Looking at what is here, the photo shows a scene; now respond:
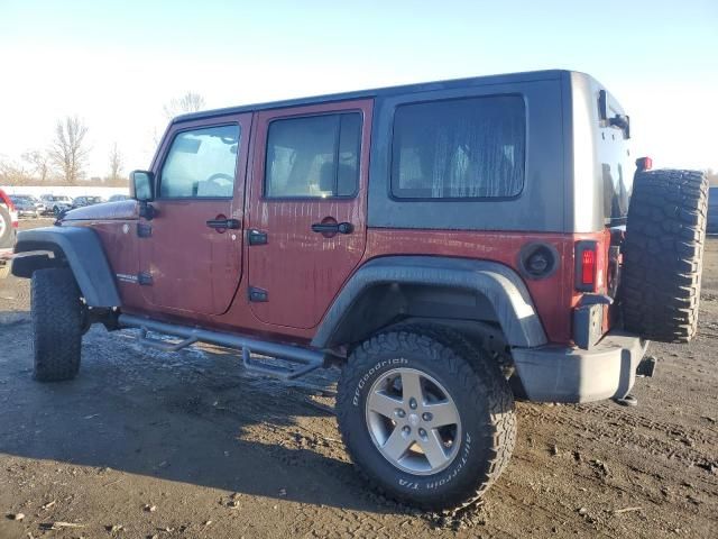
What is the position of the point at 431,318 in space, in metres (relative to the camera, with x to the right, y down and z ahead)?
(0.41, 0.28, 3.13)

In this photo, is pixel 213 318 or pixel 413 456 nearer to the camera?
pixel 413 456

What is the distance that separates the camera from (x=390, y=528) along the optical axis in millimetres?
2670

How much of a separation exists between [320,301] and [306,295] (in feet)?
0.38

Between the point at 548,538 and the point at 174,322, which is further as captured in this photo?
the point at 174,322

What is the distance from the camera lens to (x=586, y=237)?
2584mm

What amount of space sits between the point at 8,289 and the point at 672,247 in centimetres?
992

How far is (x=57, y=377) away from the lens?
15.3 ft

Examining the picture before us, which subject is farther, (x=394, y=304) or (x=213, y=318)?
(x=213, y=318)

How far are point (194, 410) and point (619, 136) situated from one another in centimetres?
348

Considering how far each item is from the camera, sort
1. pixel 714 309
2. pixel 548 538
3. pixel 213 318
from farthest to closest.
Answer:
pixel 714 309 → pixel 213 318 → pixel 548 538

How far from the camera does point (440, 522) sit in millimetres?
2721

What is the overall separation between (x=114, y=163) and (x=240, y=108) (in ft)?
261

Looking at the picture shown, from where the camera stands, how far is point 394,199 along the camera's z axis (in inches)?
120

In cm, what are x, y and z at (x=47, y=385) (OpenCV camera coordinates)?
(-262, 98, 463)

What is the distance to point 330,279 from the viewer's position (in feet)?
10.7

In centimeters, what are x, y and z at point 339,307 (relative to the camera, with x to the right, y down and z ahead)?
(-11, 21, 311)

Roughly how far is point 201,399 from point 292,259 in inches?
65.6

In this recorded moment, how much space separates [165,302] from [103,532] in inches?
74.7

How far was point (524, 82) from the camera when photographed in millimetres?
2684

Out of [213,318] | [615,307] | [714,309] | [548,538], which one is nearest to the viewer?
[548,538]

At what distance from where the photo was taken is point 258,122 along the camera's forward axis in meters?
3.67

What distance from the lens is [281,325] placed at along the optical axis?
355 centimetres
